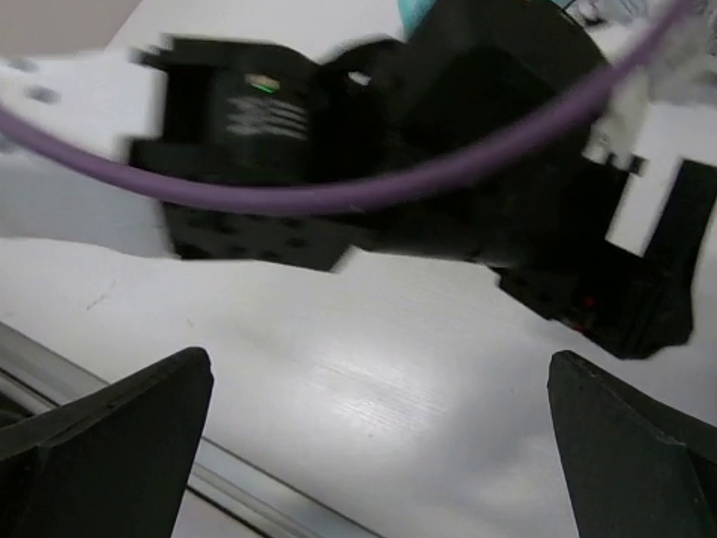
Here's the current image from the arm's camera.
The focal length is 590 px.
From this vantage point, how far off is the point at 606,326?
Maybe 28.9 centimetres.

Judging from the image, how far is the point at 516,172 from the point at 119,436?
Estimated: 16.4 centimetres.

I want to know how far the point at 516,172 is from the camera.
Approximately 21.7 centimetres.

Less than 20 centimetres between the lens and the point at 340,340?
no

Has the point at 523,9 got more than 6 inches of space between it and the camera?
yes

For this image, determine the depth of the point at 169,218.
Roughly 20.8 centimetres from the viewpoint.

